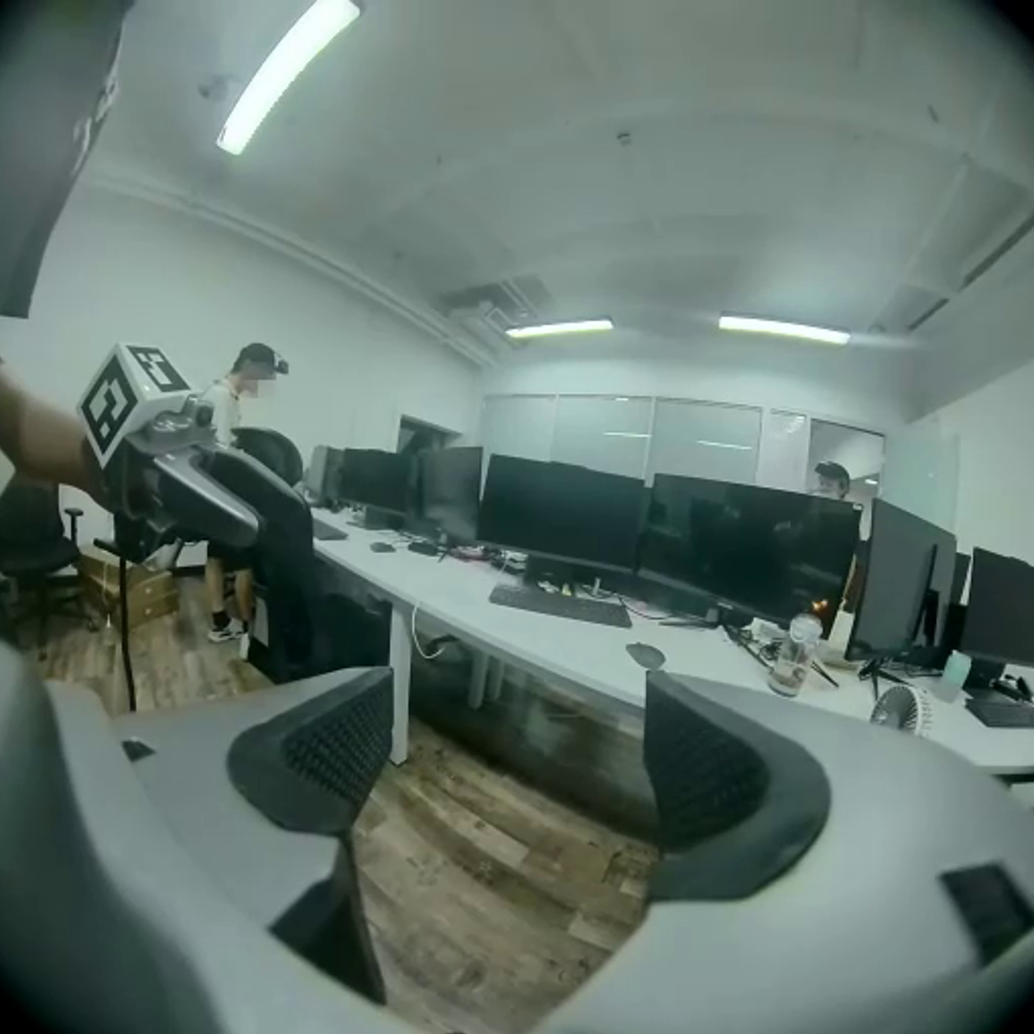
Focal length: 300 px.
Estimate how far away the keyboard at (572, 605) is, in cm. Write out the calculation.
Physical size ≈ 42.0 cm
Endpoints: (493, 590), (628, 617)
Apparent size = sqrt((628 - 493)^2 + (617 - 590)^2) = 138 px
Depth = focal length * physical size / apparent size = 300 * 42.0 / 138 = 91.3 cm
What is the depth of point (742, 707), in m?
0.052
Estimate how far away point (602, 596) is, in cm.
107.5
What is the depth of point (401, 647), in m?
0.914
